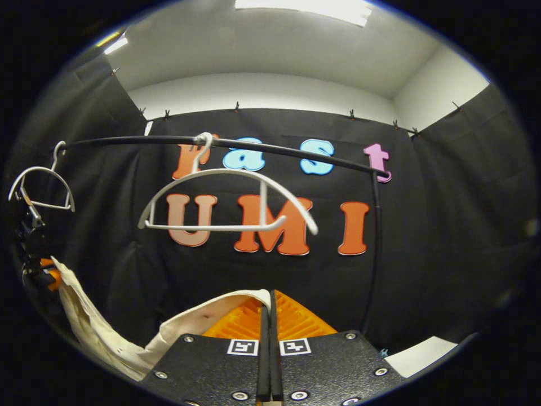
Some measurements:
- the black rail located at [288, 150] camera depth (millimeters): 381
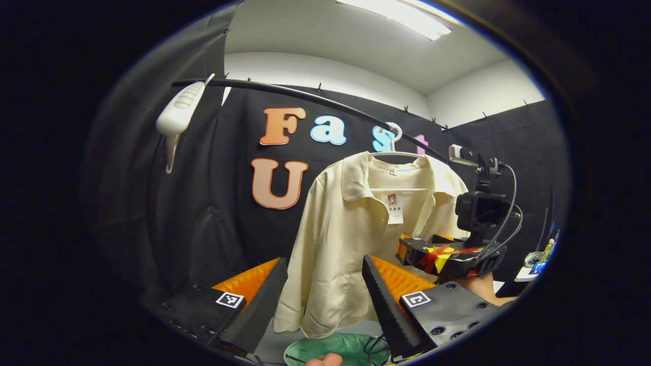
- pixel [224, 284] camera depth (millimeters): 79
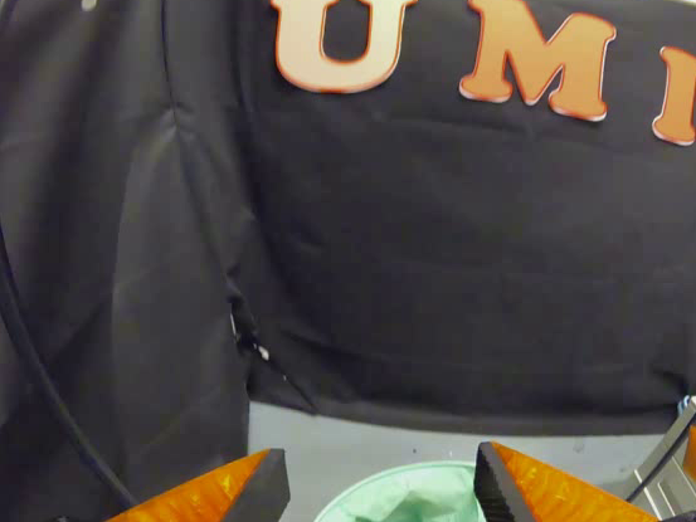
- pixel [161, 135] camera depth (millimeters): 773
